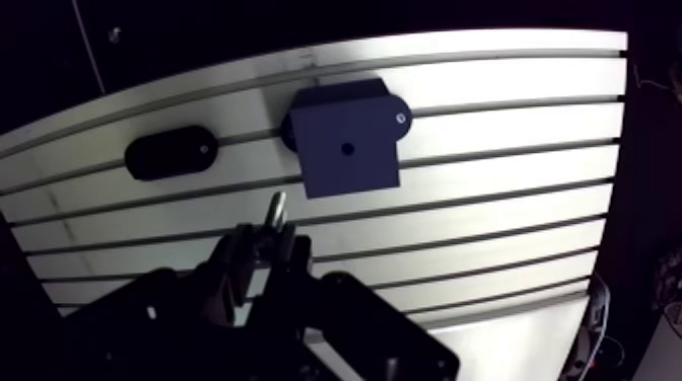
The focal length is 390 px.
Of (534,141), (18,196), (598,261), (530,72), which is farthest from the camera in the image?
(598,261)

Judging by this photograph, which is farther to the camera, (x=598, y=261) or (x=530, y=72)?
(x=598, y=261)

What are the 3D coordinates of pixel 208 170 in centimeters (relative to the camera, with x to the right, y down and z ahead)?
(-12.8, -3.0, 37.2)

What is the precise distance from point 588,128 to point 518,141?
3.51 inches

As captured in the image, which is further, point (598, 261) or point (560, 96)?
point (598, 261)

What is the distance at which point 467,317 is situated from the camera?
47.3cm

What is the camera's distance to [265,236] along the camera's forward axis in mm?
173

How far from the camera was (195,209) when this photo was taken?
0.394 m

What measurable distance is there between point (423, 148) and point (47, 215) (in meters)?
0.462

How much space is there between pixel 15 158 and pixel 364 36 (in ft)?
1.431

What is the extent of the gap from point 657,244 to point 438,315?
6.556 ft

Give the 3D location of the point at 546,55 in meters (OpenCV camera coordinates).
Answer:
(0.203, -0.142, 0.318)

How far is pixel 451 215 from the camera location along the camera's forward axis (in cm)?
39.8

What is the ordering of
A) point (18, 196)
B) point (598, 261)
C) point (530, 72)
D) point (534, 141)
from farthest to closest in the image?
point (598, 261) > point (18, 196) > point (534, 141) > point (530, 72)

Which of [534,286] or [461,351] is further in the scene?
[461,351]

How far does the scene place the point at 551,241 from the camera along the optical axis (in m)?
0.416

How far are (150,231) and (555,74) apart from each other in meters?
0.463

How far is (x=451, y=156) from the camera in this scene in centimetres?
37.2

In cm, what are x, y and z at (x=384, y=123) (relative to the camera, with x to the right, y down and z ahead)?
(3.4, -5.7, 27.9)

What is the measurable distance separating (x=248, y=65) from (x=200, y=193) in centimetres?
14.5

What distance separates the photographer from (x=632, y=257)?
1642mm

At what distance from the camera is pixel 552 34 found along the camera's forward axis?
30.3cm

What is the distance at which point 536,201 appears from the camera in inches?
15.37
